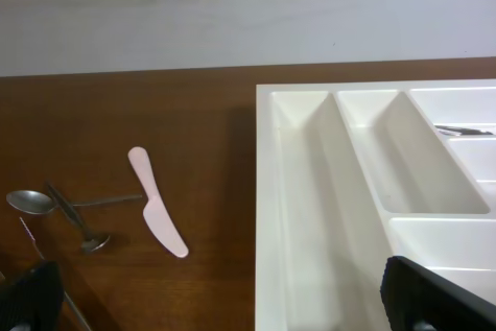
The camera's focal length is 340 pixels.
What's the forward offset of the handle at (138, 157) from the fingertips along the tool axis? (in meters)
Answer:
~0.290 meters.
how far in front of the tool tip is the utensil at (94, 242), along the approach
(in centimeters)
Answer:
~16.6 centimeters.
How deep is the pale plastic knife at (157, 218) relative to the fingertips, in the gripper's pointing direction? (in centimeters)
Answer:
~19.2 centimeters.
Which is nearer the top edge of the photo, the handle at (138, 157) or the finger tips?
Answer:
The handle at (138, 157).
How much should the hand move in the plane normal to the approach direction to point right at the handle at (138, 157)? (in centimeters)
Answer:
10.3 centimeters left and 10.6 centimeters down.
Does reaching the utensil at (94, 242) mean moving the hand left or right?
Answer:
Left.
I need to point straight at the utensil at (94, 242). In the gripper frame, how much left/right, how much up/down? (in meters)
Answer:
0.117 meters left and 0.130 meters down.
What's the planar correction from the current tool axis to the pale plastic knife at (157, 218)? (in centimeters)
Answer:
6.5 centimeters left and 12.3 centimeters down.
